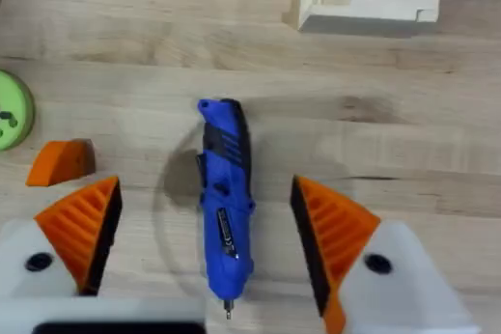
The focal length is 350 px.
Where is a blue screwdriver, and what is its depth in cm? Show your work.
Location: (224, 161)
Edges: (220, 100), (233, 300)
Span in the image = sqrt((233 - 220)**2 + (300 - 100)**2) = 200 px
Real span ~ 19.8 cm
Distance from the camera = focal length * real span / span in the image = 350 * 19.8 / 200 = 34.6 cm
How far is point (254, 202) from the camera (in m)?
0.354
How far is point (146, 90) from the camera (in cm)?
37.8
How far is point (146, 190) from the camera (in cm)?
38.6
